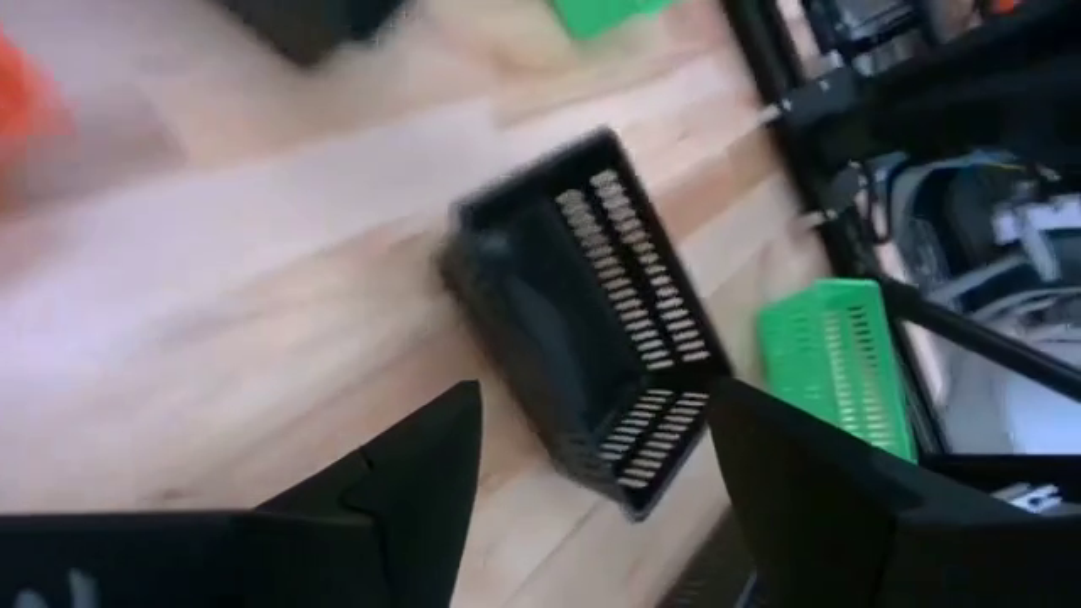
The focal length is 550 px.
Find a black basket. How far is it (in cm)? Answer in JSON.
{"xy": [564, 276], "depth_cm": 30.3}
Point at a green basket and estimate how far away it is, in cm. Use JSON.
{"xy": [823, 328], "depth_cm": 38.4}
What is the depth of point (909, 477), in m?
0.065
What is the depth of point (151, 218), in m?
0.187
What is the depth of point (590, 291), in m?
0.313
